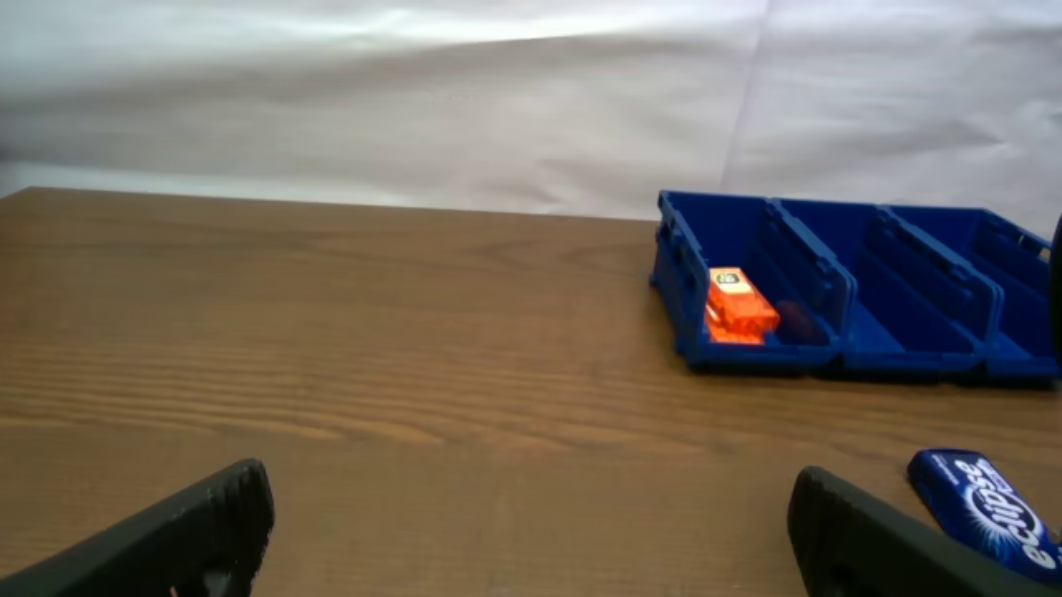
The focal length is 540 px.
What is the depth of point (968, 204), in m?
0.600
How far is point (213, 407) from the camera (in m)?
0.337
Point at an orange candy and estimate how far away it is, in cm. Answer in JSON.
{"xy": [742, 317], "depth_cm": 38.1}
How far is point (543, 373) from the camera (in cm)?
38.2
